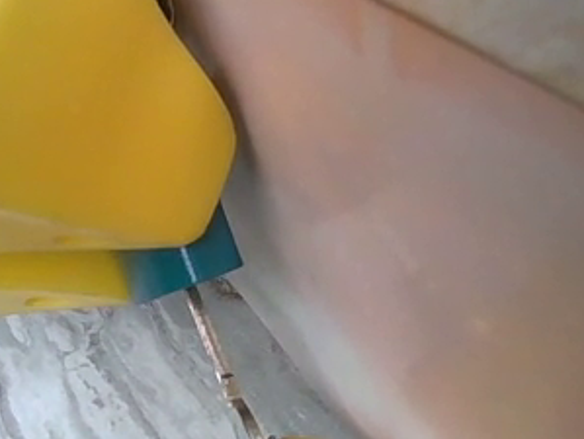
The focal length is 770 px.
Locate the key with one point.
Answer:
(227, 373)

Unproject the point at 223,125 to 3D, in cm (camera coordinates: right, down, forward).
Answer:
(-0.8, -1.0, 8.5)

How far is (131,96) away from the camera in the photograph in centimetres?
7.2

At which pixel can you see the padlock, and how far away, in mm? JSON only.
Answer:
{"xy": [200, 258], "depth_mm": 85}

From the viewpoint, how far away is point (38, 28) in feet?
0.206

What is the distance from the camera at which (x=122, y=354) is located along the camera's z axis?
0.184 metres

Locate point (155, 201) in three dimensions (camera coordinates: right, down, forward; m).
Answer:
(-0.014, -0.002, 0.076)

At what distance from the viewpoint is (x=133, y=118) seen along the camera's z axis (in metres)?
0.073

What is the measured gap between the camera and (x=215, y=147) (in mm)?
83

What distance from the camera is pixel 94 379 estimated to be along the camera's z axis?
18.1 cm

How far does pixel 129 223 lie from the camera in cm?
7.4

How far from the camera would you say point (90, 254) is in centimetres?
9.3

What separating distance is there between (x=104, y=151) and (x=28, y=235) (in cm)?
1.0

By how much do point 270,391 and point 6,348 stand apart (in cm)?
6.9
